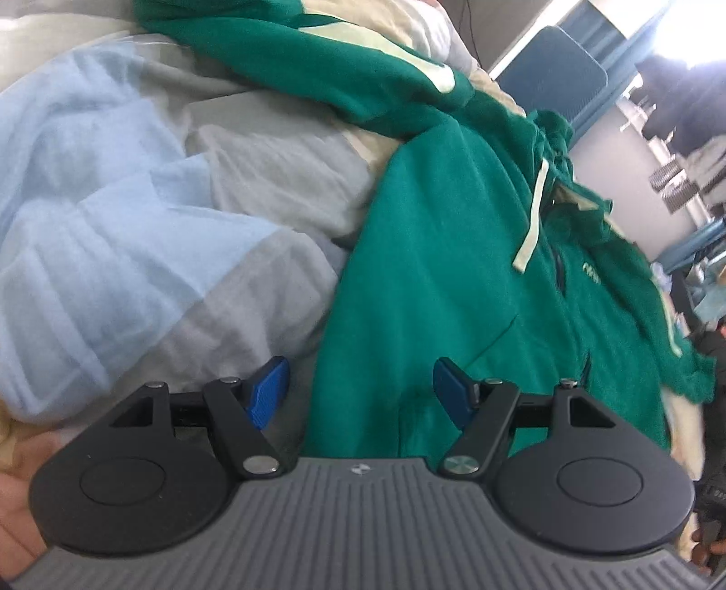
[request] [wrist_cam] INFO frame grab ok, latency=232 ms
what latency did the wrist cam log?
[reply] it logged a latency of 232 ms.
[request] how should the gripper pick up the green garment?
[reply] pinch a fold of the fabric and lift slowly so it doesn't slip or snag on the cloth around it.
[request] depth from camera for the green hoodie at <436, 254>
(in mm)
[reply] 245 millimeters
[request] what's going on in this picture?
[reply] a black gripper is positioned over a pile of clothes and fabric, with a room and some blurry background items off to the upper right.
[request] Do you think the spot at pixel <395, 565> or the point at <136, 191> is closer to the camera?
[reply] the spot at pixel <395, 565>
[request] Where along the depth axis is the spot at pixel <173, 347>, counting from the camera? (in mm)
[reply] 124 millimeters
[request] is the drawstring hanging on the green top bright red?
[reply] no, the drawstring is a pale cream or off-white colour.
